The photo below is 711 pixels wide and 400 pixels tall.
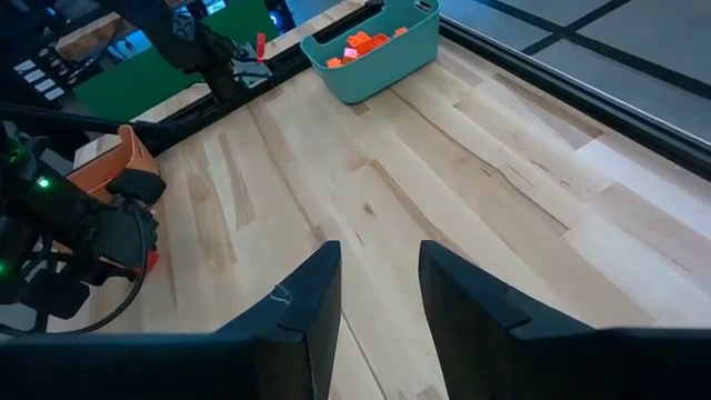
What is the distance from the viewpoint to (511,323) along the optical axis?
0.199 ft

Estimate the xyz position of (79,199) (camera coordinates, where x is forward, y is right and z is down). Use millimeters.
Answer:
(369, -283, 2)

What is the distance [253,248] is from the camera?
0.455m

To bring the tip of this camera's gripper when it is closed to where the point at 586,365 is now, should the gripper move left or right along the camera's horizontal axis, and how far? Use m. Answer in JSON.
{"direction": "right", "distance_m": 0.017}

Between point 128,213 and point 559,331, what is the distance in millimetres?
443

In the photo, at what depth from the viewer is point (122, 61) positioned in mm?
1482

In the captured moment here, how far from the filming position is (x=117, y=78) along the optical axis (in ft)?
4.947

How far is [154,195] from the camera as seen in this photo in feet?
1.497

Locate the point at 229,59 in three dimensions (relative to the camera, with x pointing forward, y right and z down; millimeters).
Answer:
(621, -214, -238)

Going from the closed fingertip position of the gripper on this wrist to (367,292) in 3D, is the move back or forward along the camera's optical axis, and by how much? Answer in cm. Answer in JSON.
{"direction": "forward", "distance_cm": 26.3}

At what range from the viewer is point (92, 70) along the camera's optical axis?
1.488 meters

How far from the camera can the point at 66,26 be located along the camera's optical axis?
1.435 m

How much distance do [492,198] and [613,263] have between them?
12.5 cm

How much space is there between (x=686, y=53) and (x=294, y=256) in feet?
6.345

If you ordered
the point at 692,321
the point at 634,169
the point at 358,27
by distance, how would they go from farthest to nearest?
the point at 358,27, the point at 634,169, the point at 692,321

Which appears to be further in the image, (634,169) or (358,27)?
(358,27)

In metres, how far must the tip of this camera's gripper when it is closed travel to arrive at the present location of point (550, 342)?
0.062

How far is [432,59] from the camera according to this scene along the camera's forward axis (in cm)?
57.2

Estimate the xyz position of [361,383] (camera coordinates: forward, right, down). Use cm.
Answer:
(32.1, 0.7, 16.7)

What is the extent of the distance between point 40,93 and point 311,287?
198.9 centimetres

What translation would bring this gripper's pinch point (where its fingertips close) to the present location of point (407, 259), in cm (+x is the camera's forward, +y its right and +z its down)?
(27.2, 4.6, 4.7)

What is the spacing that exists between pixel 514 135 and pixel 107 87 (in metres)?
1.695

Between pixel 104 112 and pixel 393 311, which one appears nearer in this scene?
pixel 393 311

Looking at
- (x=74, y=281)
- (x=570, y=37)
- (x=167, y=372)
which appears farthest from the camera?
(x=570, y=37)

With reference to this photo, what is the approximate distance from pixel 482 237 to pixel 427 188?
9.0 centimetres

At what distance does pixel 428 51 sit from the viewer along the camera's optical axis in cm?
55.4

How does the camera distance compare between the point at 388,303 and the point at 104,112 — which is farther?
the point at 104,112
